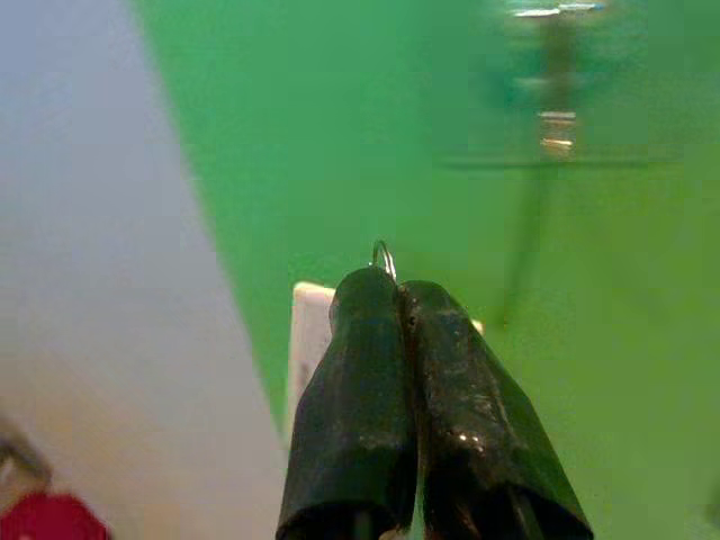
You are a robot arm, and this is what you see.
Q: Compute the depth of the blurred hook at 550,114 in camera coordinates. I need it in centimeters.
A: About 9.7 cm from the camera.
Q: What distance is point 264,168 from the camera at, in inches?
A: Approximately 5.4 in.
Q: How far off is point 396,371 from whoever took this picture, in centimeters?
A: The depth is 6.5 cm.
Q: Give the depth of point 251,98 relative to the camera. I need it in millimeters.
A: I'd say 126 mm.
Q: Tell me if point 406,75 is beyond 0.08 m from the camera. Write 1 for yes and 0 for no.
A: 1
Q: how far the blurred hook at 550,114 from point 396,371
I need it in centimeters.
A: Best guess: 6.8 cm.
